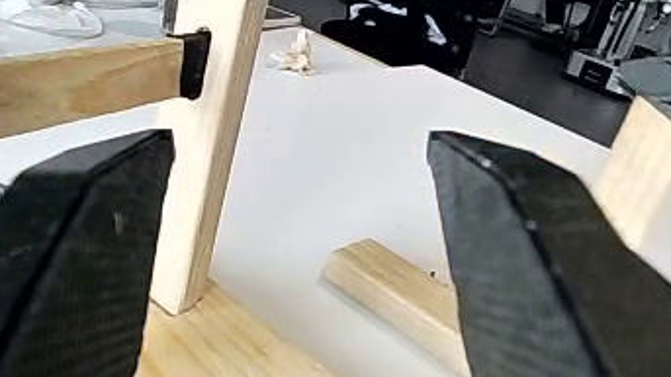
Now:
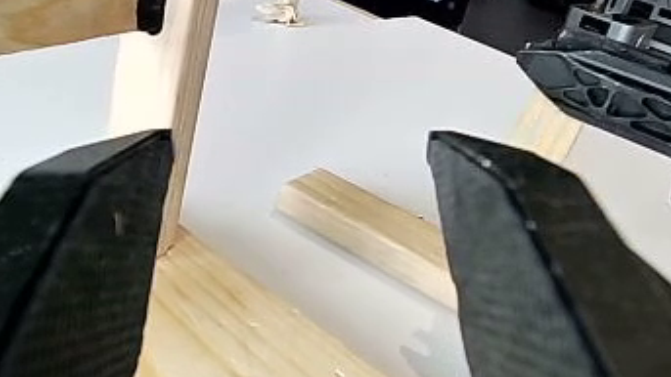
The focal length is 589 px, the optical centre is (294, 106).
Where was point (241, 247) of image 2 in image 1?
[262, 297]
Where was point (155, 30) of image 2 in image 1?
[194, 95]
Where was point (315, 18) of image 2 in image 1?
[327, 66]
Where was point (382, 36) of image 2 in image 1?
[390, 84]
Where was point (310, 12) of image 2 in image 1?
[321, 60]
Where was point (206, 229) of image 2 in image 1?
[233, 283]
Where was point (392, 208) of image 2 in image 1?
[406, 261]
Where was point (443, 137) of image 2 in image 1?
on the gripper
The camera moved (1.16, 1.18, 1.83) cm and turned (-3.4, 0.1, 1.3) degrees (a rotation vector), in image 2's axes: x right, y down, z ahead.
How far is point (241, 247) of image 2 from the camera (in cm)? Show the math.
In image 1: (262, 297)
Lens distortion: small
Without the rotation = (262, 297) rotated by (3.4, -0.1, -1.3) degrees = (265, 260)
Shift in x = 265 − 241 = 24 px
Pixels from centre = 265 − 294 = -29 px
Depth = (focal length × move right − pixels from centre × move ahead) / shift = (589 × 1.16 − (-29) × 1.83) / 24 = (683.24 − (-53.07)) / 24 = 736.31 / 24 = 30.7 cm
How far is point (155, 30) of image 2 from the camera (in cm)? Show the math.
In image 1: (194, 95)
Lens distortion: small
Without the rotation = (194, 95) rotated by (3.4, -0.1, -1.3) degrees = (192, 62)
Shift in x = 192 − 155 = 37 px
Pixels from centre = 192 − 294 = -102 px
Depth = (focal length × move right − pixels from centre × move ahead) / shift = (589 × 1.16 − (-102) × 1.83) / 37 = (683.24 − (-186.66)) / 37 = 869.9 / 37 = 23.5 cm
